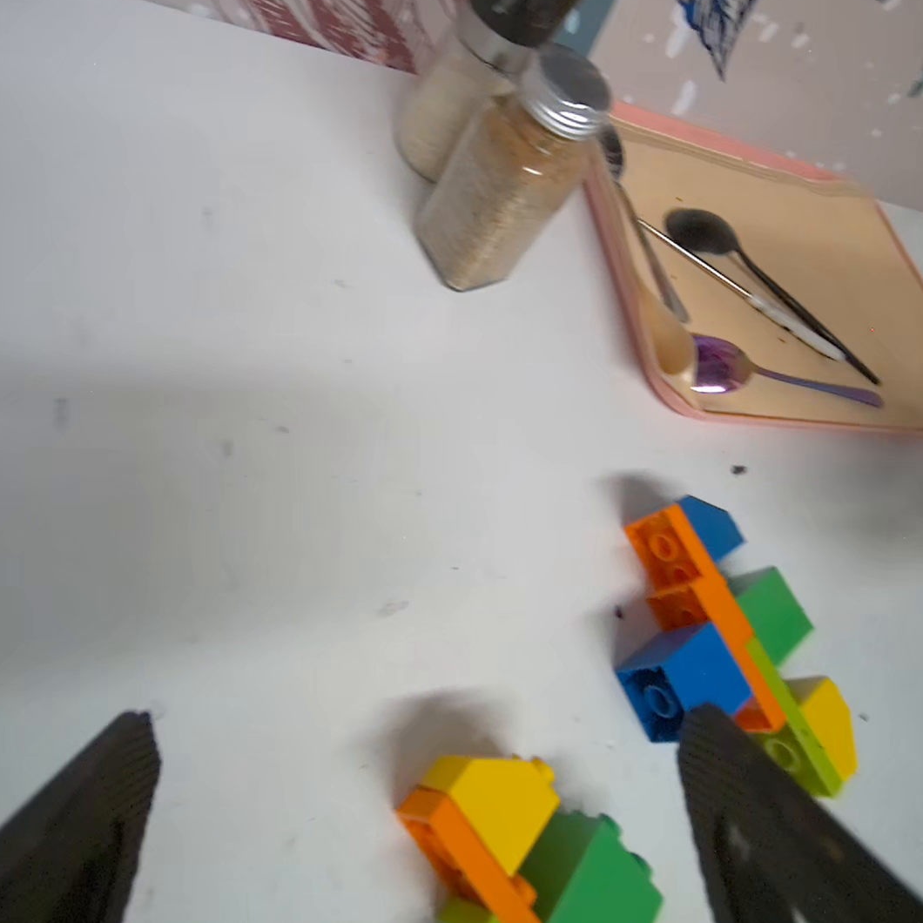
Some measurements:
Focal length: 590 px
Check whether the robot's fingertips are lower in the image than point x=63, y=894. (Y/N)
N.
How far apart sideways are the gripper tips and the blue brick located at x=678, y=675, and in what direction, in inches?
It's 4.4 inches to the right.
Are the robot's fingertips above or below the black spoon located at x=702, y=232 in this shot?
The robot's fingertips appear below the black spoon located at x=702, y=232 in the shot.
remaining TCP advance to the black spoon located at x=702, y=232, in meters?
Approximately 0.380 meters.
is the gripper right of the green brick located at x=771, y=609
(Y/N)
N.
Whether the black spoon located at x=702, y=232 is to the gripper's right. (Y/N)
Y.
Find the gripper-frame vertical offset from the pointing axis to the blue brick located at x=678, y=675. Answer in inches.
The up/down offset of the blue brick located at x=678, y=675 from the tool axis, in the gripper frame, is 4.7 inches down.
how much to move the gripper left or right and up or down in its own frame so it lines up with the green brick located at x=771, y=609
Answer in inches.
Move 6.9 inches to the right and 4.9 inches down.
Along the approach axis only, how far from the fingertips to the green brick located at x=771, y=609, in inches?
Approx. 5.9 inches.
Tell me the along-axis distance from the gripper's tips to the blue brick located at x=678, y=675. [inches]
Looks like 4.3 inches.
